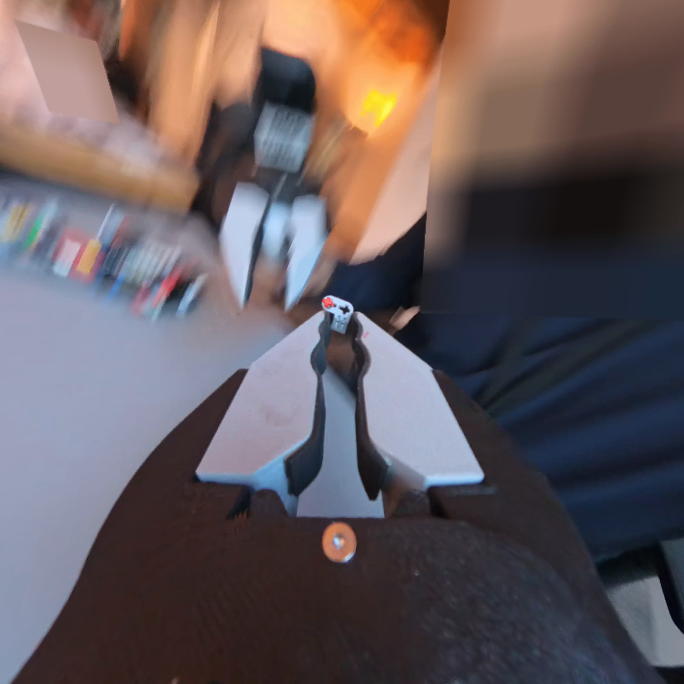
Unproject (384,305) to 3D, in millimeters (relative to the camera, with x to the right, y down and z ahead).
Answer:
(72, -61, 479)

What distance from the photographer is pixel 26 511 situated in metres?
0.141

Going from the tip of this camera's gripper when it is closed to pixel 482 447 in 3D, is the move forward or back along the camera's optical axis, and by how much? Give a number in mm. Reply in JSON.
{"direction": "back", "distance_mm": 82}

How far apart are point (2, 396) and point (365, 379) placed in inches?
9.54

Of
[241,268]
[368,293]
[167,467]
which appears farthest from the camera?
[368,293]

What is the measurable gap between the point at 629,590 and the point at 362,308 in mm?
1725

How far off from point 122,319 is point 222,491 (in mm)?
307

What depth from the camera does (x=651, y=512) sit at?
0.225 m

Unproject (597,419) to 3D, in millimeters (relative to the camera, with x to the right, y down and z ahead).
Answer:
(211, 64, 237)

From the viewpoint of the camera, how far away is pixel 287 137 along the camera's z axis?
0.234m

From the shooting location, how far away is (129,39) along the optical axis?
1.531 metres

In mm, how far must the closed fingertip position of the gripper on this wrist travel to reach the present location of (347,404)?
184

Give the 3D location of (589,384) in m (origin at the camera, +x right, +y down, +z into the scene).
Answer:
(0.210, 0.036, 0.244)

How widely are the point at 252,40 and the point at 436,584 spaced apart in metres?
2.790

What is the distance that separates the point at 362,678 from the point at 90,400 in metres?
0.247

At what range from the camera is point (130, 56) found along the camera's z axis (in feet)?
5.079

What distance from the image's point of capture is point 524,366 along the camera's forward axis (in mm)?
273

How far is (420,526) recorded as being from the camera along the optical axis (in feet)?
0.170

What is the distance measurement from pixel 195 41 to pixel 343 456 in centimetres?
237.4

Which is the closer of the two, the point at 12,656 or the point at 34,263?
the point at 12,656

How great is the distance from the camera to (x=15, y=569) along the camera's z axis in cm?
12.4

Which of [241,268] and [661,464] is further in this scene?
[661,464]

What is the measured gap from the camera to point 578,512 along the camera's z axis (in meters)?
0.245

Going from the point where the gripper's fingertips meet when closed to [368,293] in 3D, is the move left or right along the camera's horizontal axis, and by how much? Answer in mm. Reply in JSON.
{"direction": "right", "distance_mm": 43}

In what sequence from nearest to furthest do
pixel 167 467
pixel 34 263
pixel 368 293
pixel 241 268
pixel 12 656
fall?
1. pixel 167 467
2. pixel 12 656
3. pixel 241 268
4. pixel 34 263
5. pixel 368 293

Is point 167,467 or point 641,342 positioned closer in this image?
point 167,467

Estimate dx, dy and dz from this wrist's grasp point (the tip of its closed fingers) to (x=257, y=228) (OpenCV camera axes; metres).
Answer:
(-0.061, -0.067, 0.057)
